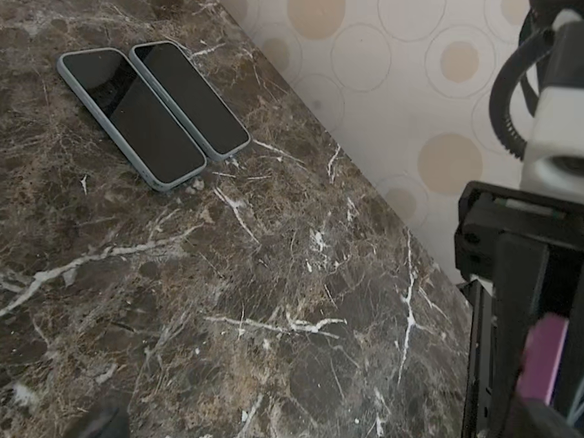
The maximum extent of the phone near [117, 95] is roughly 15.2 cm.
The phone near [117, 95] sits 41.3 cm from the camera.
